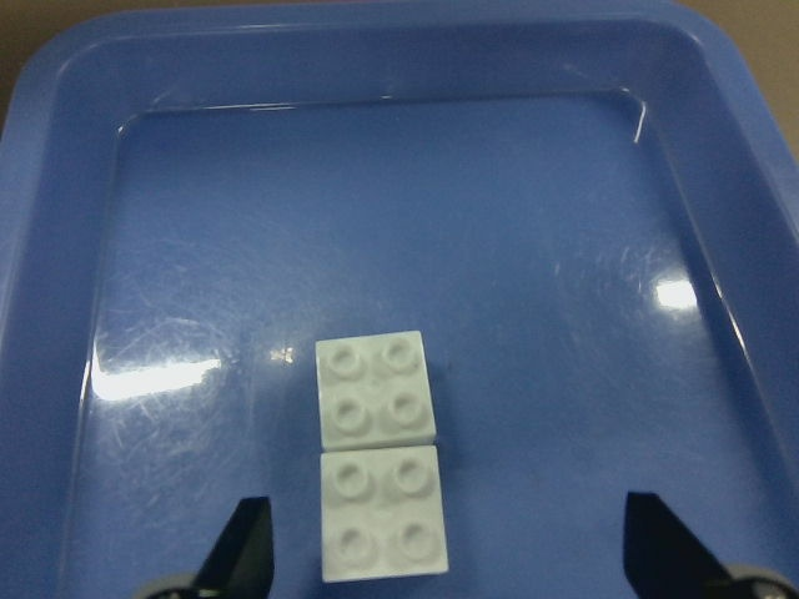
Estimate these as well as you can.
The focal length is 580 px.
Question: Give me the in-plane correction for aiming the gripper at the blue tray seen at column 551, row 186.
Answer: 4.6 centimetres right and 9.4 centimetres up should do it.

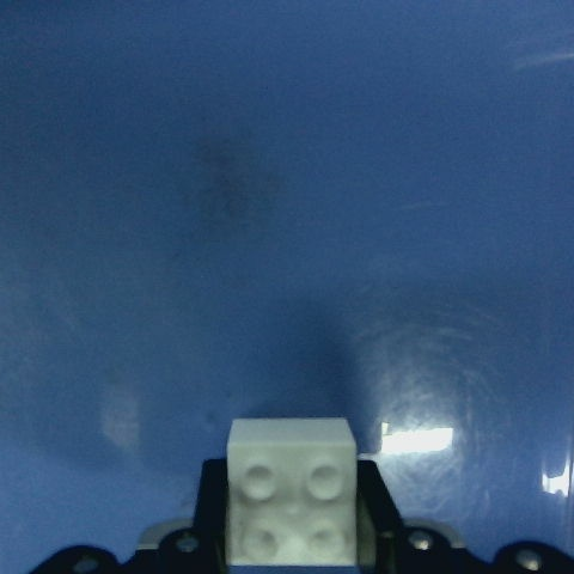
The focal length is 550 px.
Question: Give me the in-plane correction for aiming the gripper at the block.
Answer: 0.2 centimetres left and 1.3 centimetres up should do it.

